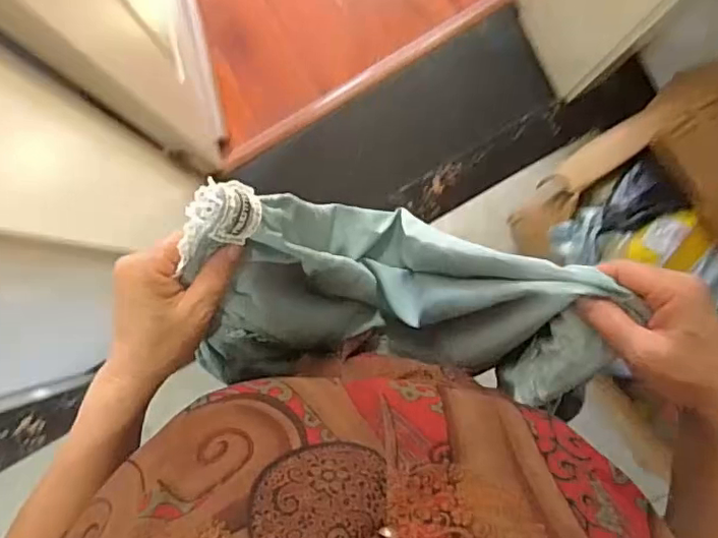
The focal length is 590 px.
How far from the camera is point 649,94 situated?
1100 mm

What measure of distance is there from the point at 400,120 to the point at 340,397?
1.058 meters

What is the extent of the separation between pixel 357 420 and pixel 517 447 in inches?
3.47

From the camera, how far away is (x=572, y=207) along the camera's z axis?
0.982m

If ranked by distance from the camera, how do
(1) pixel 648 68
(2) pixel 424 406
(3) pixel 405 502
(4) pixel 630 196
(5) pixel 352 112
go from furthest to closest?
(5) pixel 352 112, (1) pixel 648 68, (4) pixel 630 196, (2) pixel 424 406, (3) pixel 405 502

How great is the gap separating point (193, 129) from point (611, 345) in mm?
1002

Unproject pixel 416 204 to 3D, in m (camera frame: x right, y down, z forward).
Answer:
(0.124, -0.138, 1.340)

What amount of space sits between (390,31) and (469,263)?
1054 millimetres

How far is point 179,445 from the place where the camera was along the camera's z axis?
11.88 inches

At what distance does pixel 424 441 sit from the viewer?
31.7 cm

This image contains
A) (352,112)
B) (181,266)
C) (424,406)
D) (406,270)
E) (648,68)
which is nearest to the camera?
(424,406)

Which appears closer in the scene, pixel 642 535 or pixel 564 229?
pixel 642 535

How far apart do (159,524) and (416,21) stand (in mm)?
1362

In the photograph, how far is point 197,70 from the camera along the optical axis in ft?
4.241

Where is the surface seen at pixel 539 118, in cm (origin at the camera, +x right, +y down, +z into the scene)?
(36.7, -30.4, 127.6)

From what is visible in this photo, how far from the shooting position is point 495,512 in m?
0.286

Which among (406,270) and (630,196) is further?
(630,196)

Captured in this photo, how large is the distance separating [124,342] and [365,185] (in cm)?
99.6

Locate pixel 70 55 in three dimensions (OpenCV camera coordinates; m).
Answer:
(-0.347, -0.254, 0.712)

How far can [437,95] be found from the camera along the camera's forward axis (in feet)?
4.302

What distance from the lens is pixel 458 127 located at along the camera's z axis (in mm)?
1330

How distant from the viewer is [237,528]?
25.1 centimetres

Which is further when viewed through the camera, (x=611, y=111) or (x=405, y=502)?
(x=611, y=111)
